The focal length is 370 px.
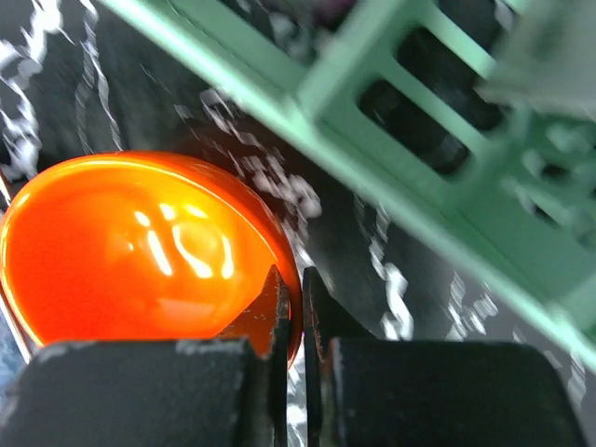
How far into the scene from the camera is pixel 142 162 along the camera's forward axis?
10.7 centimetres

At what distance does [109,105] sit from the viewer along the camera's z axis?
0.167 metres

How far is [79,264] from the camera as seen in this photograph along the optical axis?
0.149m

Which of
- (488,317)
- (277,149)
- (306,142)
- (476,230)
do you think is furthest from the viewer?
(488,317)

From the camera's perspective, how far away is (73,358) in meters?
0.033

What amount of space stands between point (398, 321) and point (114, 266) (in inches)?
5.60

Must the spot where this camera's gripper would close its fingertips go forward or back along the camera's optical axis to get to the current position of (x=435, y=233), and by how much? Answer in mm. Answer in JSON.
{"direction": "back", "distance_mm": 66}

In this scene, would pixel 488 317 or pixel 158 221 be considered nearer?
pixel 158 221

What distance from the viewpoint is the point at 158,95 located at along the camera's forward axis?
0.164 m

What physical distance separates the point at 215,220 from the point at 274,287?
0.051 m

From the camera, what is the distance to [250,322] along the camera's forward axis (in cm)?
8.9

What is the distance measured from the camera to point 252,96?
0.076 m

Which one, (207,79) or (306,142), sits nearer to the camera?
(306,142)

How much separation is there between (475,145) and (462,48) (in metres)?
0.040

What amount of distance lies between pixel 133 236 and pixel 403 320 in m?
0.140

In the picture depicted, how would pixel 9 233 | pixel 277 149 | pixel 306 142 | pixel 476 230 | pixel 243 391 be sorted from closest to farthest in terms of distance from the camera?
1. pixel 243 391
2. pixel 306 142
3. pixel 9 233
4. pixel 476 230
5. pixel 277 149

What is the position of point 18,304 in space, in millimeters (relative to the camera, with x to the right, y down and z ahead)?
(-104, 28, 132)

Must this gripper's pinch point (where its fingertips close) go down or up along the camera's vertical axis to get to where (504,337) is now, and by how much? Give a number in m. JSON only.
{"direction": "down", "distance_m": 0.040}

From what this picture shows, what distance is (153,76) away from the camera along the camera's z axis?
16.1cm

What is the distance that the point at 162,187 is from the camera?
0.473ft

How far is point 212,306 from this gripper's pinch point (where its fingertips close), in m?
0.044

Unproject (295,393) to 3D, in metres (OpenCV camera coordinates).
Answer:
(-0.002, 0.049, 0.107)

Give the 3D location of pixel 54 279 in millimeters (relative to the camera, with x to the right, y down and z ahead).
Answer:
(-98, 21, 143)

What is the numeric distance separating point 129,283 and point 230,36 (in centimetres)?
11.4

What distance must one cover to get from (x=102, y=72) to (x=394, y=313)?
0.601 ft

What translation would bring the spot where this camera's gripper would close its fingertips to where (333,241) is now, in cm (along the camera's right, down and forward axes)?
(1.8, -1.2, 3.3)

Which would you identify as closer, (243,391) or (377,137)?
(243,391)
